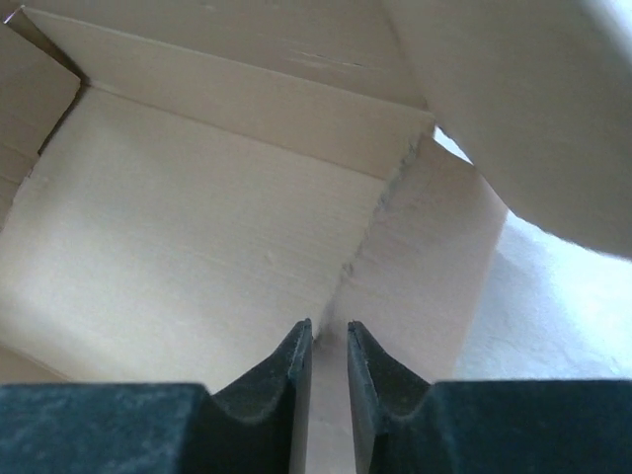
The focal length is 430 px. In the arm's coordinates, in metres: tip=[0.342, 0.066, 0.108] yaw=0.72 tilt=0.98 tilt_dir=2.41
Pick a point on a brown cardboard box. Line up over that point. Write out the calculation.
Brown cardboard box: pixel (187, 224)
Going straight down, the gripper lands at: (332, 318)
Offset right in the image ≈ -0.109 m
Offset up in the image ≈ 0.056 m
Image right, in the arm's axes = (cos(yaw), sin(yaw)) = (cos(0.72), sin(0.72)) = (0.752, 0.659)
Image up, in the arm's axes = (-sin(yaw), cos(yaw)) = (-0.659, 0.752)
Move = offset right * image right + offset up * image up = -0.109 * (0.752, 0.659) + 0.056 * (-0.659, 0.752) = (-0.119, -0.030) m
Target = tip + move = (0.342, 0.066) + (-0.119, -0.030) = (0.223, 0.036) m
Length of the move = sqrt((-0.119)^2 + (-0.030)^2) = 0.123 m
Lined up already (within 0.02 m)? 0.123 >= 0.02, so no
